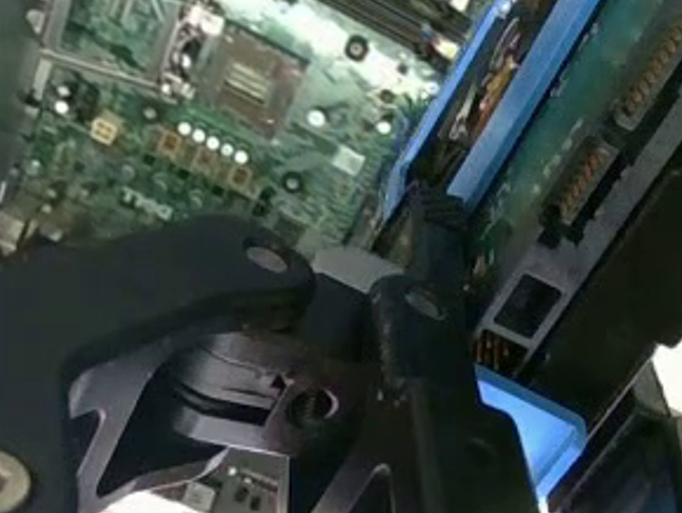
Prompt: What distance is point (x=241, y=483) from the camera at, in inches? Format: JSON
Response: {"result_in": 15.9}

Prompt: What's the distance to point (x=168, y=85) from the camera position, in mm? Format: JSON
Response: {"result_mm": 456}

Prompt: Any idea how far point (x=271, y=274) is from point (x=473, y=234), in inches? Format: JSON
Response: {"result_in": 1.7}

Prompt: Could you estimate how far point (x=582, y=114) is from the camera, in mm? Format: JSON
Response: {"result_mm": 120}

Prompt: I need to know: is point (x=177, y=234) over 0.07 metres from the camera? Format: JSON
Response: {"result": true}

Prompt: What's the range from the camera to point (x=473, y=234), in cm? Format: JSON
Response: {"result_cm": 14.2}

